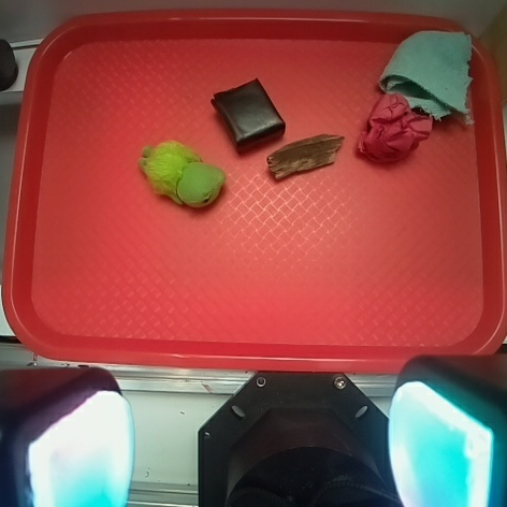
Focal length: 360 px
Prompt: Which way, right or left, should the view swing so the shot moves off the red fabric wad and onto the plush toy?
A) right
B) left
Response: B

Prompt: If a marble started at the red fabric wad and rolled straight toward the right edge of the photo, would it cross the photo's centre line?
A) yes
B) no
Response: B

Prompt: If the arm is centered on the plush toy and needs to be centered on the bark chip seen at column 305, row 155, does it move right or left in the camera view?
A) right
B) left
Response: A

